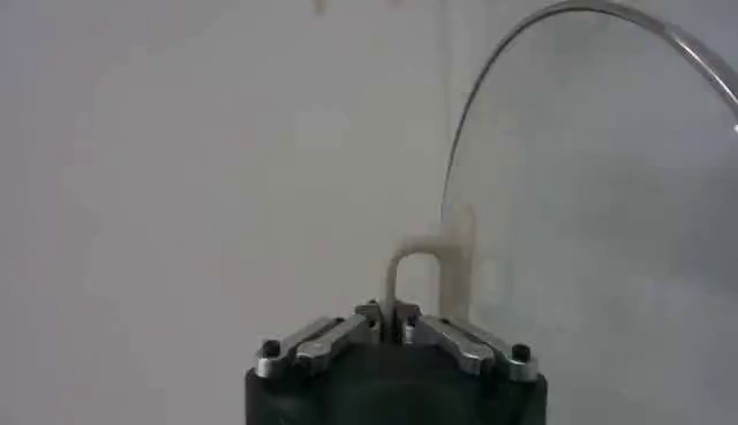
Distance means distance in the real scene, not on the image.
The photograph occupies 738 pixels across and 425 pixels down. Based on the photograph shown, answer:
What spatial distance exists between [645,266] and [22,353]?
2.709 feet

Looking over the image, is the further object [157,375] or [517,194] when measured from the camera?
[157,375]

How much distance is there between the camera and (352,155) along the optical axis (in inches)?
23.19

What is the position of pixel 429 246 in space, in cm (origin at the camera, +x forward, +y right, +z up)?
(60.9, 10.0, -5.3)

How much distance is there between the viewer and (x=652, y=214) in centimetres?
22.0

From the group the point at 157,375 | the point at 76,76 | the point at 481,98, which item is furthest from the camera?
the point at 157,375

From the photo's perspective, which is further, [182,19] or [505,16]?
[182,19]

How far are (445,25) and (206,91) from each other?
0.371m

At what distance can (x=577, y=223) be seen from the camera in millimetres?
290

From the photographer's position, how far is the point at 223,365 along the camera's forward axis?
2.031 ft

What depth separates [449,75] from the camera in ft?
1.860

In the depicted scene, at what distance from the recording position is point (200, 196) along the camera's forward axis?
58.6 cm

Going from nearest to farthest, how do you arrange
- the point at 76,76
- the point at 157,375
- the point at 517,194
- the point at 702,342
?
the point at 702,342 → the point at 517,194 → the point at 76,76 → the point at 157,375

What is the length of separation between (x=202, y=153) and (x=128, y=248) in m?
0.190

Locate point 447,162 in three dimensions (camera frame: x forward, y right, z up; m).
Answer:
(0.591, 0.126, 0.079)

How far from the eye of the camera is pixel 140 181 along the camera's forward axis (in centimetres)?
57.8

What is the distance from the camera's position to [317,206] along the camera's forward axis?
1.954ft

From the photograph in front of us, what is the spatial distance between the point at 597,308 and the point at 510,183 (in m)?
0.160

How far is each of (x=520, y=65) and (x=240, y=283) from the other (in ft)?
1.620

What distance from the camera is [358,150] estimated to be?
1.932ft

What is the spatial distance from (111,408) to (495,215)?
0.675 m

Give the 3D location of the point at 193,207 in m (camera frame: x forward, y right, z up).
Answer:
(0.587, -0.269, 0.009)
